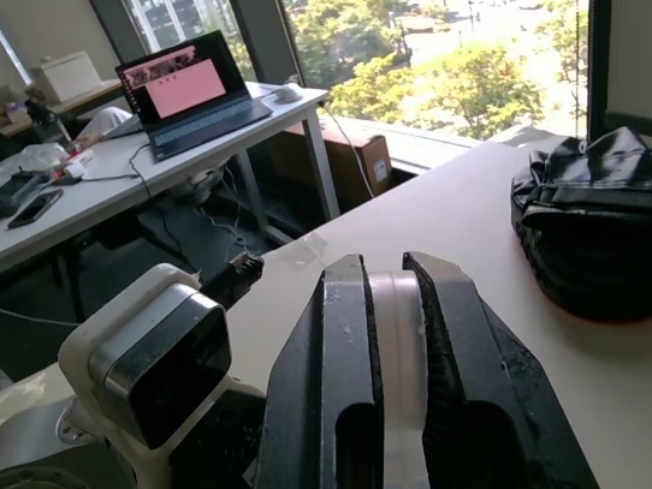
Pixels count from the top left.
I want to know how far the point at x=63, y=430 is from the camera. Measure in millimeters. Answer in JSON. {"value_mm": 200}
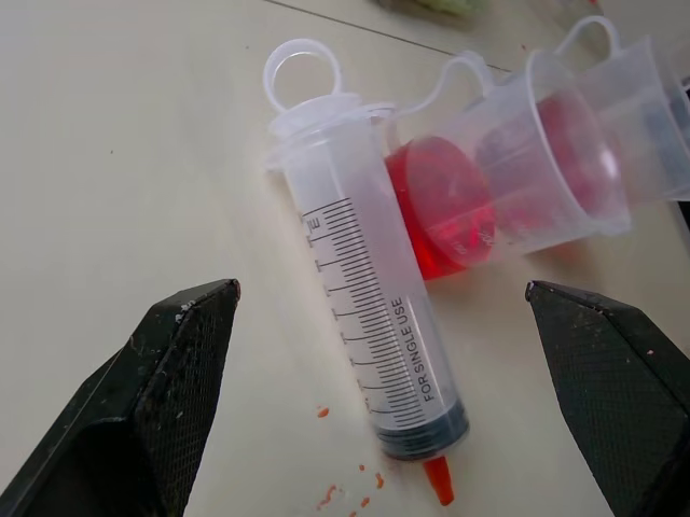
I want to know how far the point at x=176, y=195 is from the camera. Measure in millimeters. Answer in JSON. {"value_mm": 161}
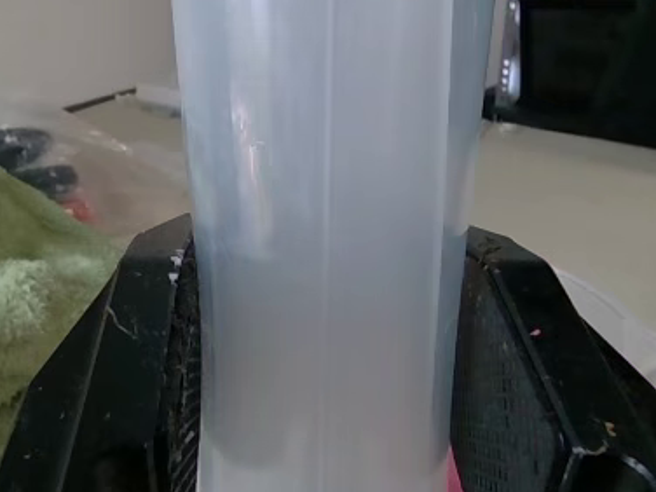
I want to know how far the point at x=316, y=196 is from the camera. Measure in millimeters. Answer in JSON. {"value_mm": 72}
